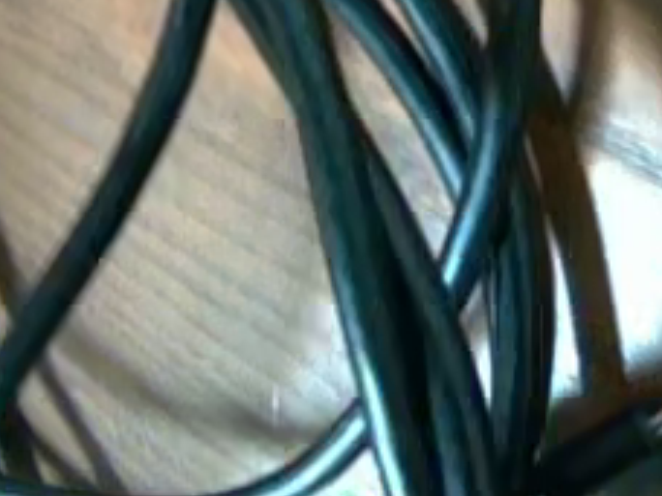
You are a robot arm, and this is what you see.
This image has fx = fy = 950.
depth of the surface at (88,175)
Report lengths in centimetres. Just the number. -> 14.2
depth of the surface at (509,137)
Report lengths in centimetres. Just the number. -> 9.0
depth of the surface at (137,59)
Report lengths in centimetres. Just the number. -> 13.1
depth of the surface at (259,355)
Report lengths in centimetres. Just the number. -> 12.7
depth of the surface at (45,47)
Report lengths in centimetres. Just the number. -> 14.3
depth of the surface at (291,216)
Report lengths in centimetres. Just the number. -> 12.0
